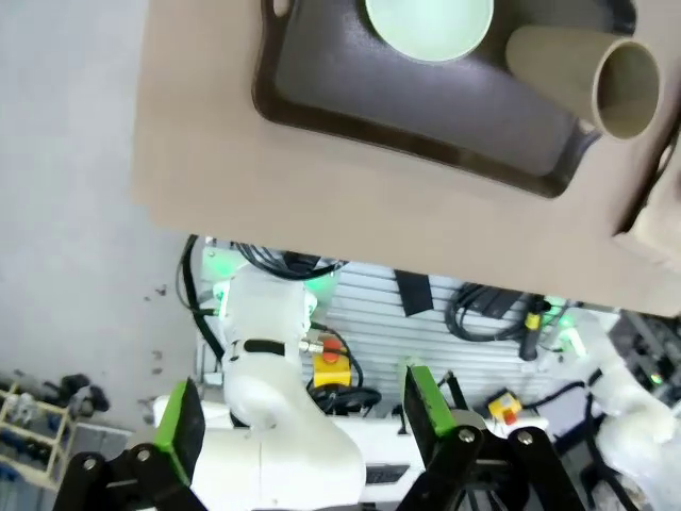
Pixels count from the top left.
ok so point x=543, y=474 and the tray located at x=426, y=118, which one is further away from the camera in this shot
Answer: the tray located at x=426, y=118
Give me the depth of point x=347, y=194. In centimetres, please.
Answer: about 43.7 cm
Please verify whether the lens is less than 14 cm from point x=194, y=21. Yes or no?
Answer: no
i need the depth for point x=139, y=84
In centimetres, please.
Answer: about 33.5 cm
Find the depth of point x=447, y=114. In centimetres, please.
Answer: about 38.3 cm
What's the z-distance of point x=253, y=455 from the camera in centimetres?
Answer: about 38.8 cm
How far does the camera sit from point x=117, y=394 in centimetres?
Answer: about 201.3 cm
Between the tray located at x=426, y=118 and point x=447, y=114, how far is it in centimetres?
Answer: about 2.5 cm
